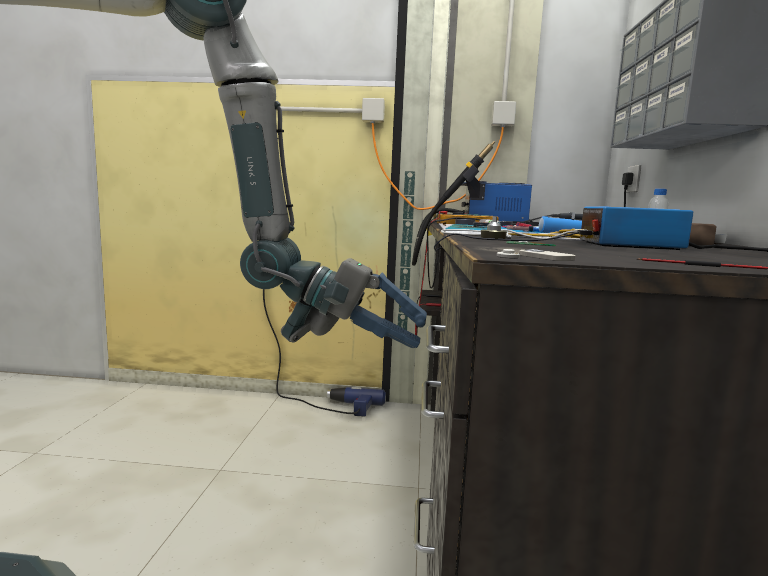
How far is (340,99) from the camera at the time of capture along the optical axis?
5.874ft

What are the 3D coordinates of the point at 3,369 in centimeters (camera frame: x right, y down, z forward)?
(-172.2, 36.9, 213.1)

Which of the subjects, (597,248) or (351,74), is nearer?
(597,248)

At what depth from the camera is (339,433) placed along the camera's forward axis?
1.687 metres

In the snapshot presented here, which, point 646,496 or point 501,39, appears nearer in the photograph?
point 646,496

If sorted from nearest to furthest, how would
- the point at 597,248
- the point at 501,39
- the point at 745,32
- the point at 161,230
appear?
the point at 597,248
the point at 745,32
the point at 501,39
the point at 161,230

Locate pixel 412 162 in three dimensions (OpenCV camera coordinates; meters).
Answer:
(0.109, -0.480, 1.802)

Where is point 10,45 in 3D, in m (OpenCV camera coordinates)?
(-1.491, -0.968, 1.880)

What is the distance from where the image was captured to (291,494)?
1.324 meters

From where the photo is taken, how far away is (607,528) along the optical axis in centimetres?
53.1

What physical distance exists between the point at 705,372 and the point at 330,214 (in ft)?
5.016

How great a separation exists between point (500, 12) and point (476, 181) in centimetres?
66.0

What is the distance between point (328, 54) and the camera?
5.835ft

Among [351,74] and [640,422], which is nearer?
[640,422]

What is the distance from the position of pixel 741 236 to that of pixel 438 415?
80.6cm

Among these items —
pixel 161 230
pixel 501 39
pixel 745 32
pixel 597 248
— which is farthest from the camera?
pixel 161 230

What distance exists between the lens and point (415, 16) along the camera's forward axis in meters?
1.714

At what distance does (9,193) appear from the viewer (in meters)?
1.986

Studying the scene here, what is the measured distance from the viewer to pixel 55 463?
1.426 metres

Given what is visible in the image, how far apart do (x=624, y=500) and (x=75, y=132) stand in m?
2.239

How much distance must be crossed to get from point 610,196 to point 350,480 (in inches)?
52.94

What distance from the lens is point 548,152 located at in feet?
5.800

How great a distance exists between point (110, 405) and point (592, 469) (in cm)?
186.1
